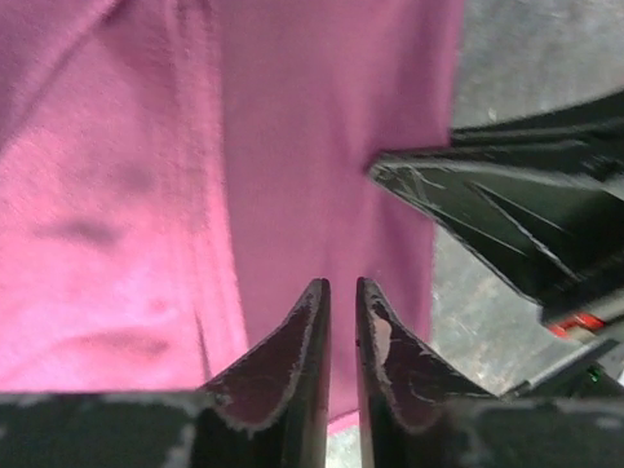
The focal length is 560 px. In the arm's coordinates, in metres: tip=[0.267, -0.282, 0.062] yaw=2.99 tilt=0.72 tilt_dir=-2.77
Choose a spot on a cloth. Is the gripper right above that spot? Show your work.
Cloth: pixel (109, 88)
Spot straight below the gripper: (244, 209)
Error right in the picture ~ -0.035 m
Error up in the picture ~ 0.049 m
Picture right, in the arm's axes = (cos(yaw), sin(yaw)) = (cos(2.99), sin(2.99)) = (-0.989, 0.151)
Picture up, in the arm's axes = (-sin(yaw), cos(yaw)) = (-0.151, -0.989)
Move = error right * picture right + error up * picture up = -0.035 * (-0.989, 0.151) + 0.049 * (-0.151, -0.989) = (0.027, -0.054) m
Goal = tip + move = (0.267, -0.282) + (0.027, -0.054) = (0.294, -0.336) m
Length of the move = sqrt(0.027**2 + (-0.054)**2) = 0.060 m
Lined up (within 0.02 m)? 0.060 >= 0.02, so no
